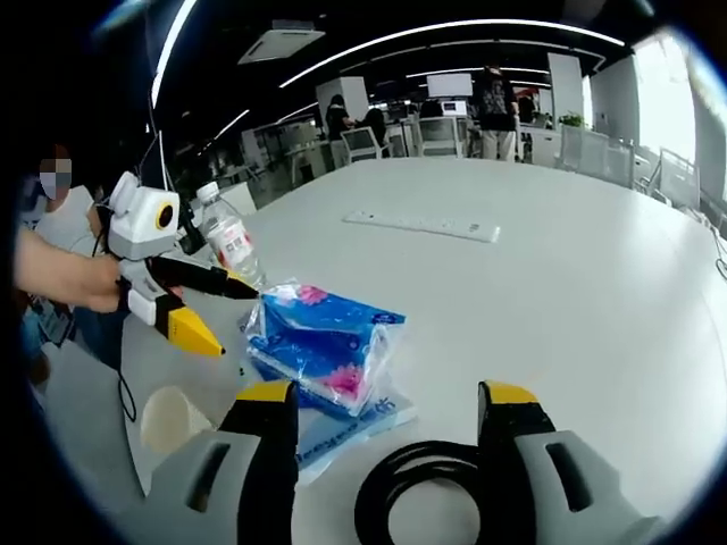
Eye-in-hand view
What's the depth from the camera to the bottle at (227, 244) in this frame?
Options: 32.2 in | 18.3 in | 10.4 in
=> 10.4 in
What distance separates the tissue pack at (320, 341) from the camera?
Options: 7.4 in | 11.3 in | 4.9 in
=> 7.4 in
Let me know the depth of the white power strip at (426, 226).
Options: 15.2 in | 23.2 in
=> 15.2 in
